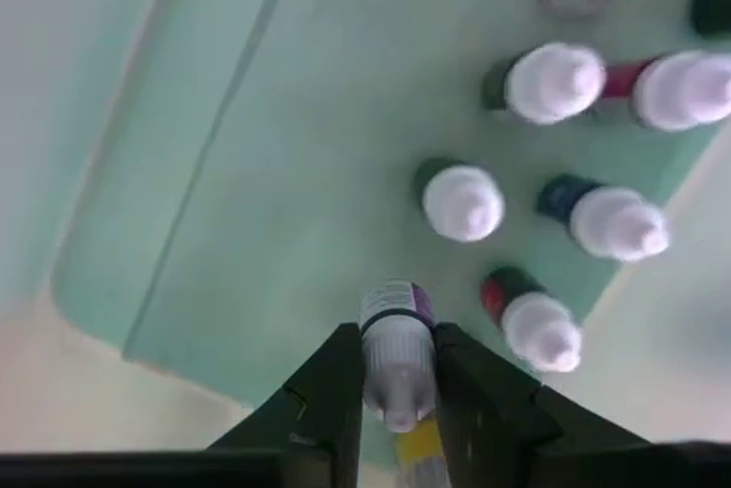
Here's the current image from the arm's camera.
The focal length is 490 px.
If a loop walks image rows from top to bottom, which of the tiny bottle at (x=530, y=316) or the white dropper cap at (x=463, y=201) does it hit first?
the white dropper cap
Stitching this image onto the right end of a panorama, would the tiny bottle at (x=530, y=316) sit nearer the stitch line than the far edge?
no
